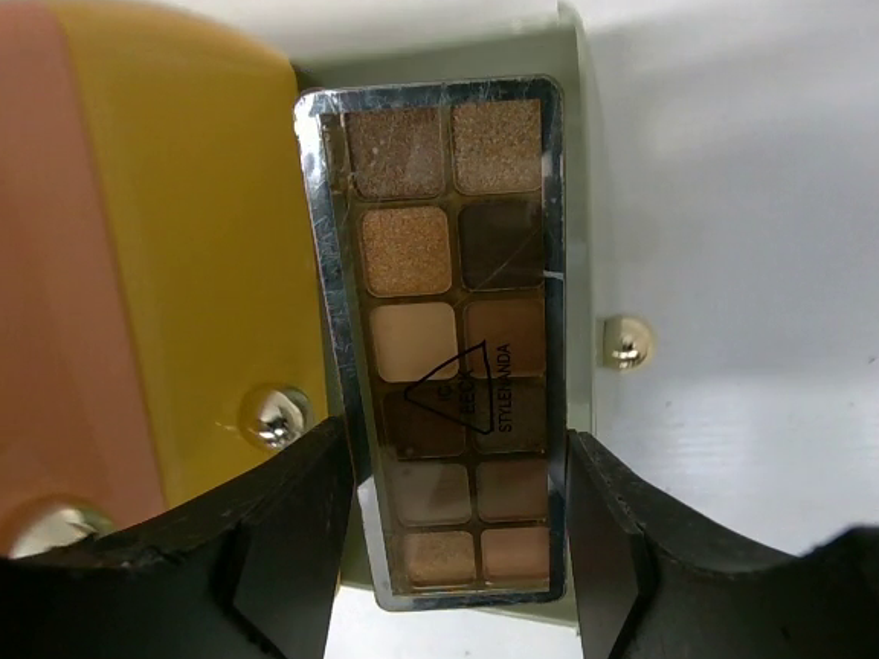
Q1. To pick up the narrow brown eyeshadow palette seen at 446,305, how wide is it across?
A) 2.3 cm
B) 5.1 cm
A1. B) 5.1 cm

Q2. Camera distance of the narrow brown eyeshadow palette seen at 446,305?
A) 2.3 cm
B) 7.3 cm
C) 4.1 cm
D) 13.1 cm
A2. D) 13.1 cm

